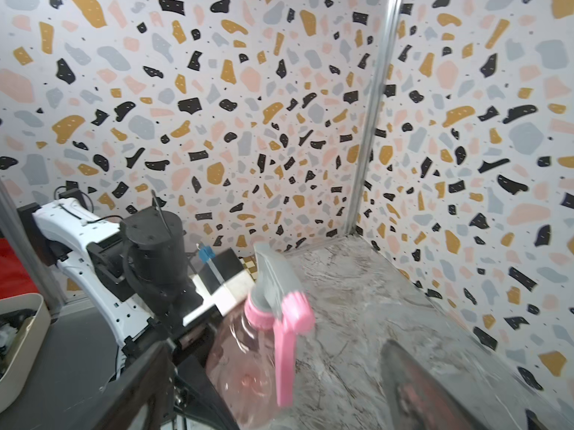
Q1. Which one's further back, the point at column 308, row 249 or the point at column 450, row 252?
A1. The point at column 308, row 249 is the more distant one.

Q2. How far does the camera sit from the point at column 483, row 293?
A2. 67.0 cm, roughly.

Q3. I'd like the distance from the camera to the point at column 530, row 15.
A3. Approximately 49.7 cm.

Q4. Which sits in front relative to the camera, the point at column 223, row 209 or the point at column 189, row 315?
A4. That's the point at column 189, row 315.

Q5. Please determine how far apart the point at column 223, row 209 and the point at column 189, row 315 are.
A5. About 57.5 cm.

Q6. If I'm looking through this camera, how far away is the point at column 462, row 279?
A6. About 70.9 cm from the camera.

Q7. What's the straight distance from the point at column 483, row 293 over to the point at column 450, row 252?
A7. Best guess: 11.8 cm.

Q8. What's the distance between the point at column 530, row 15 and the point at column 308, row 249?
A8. Straight line: 76.7 cm.

